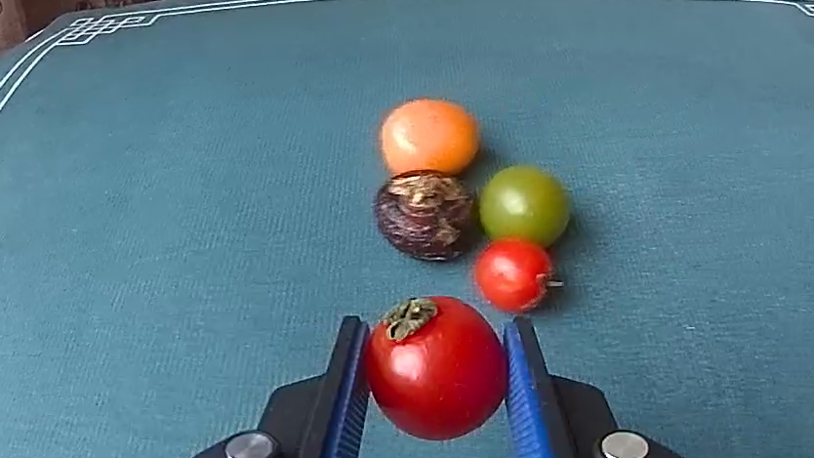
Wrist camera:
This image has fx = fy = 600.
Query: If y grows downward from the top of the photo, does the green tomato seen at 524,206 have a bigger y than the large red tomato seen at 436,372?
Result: no
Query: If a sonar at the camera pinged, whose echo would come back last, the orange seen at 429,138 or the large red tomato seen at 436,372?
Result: the orange
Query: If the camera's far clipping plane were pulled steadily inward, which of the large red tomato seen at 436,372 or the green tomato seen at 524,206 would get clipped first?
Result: the green tomato
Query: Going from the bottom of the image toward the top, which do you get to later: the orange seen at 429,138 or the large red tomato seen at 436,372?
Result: the orange
